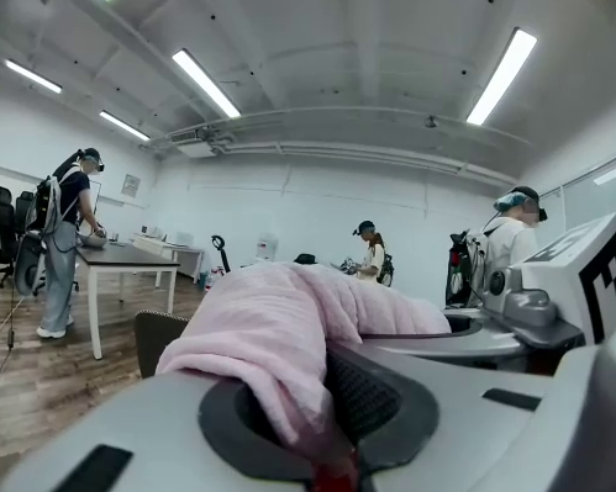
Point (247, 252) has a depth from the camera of 3.2 m.
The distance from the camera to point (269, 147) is 2.9 m.
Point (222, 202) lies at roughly 3.5 m from the camera.
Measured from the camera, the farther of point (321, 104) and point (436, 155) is point (321, 104).
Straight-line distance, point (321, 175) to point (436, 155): 1.8 m.
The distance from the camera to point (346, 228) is 2.8 m.
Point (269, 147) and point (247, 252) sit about 1.8 m from each other.
